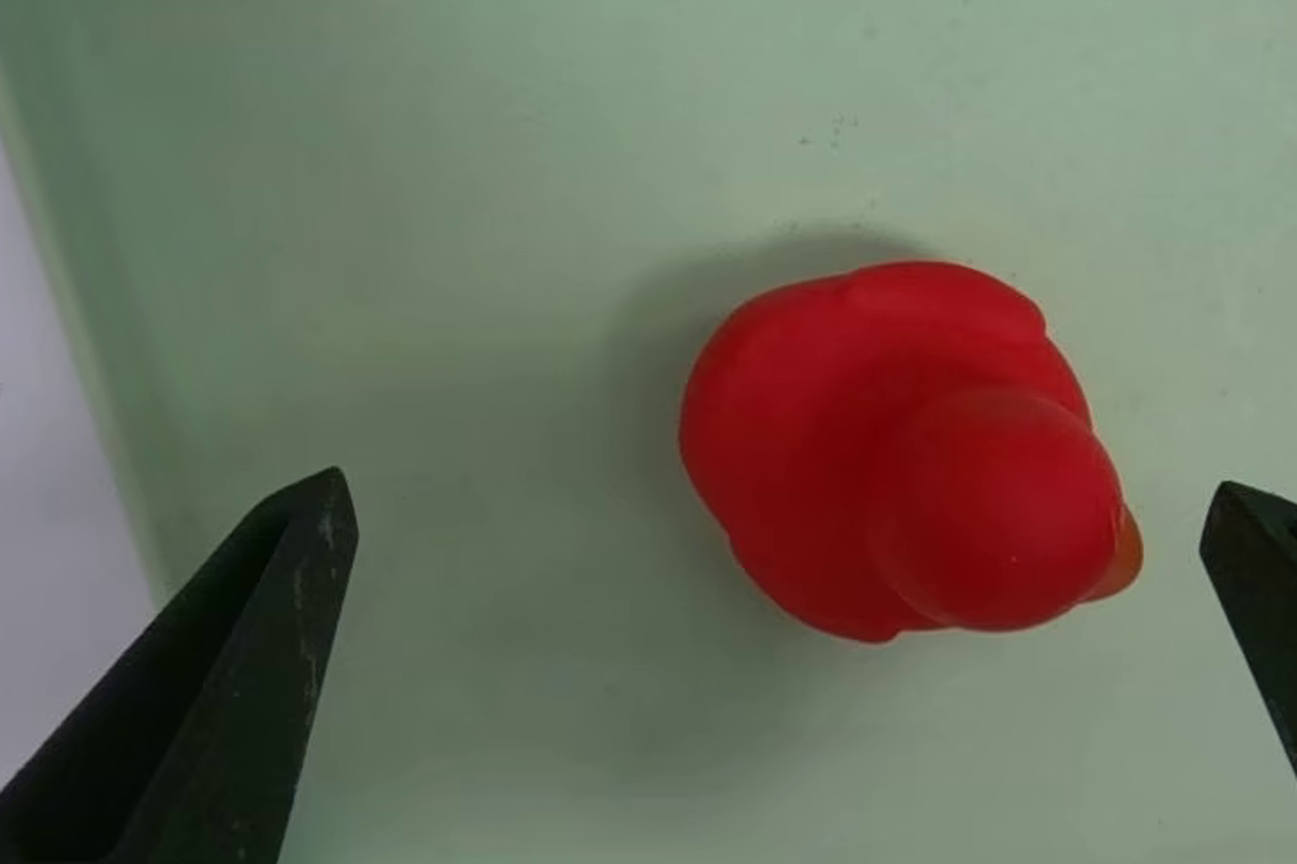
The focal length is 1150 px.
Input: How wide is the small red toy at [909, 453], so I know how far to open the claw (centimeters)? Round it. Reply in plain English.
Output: Roughly 5 centimeters.
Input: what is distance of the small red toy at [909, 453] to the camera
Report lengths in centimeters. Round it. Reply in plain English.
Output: Approximately 12 centimeters.
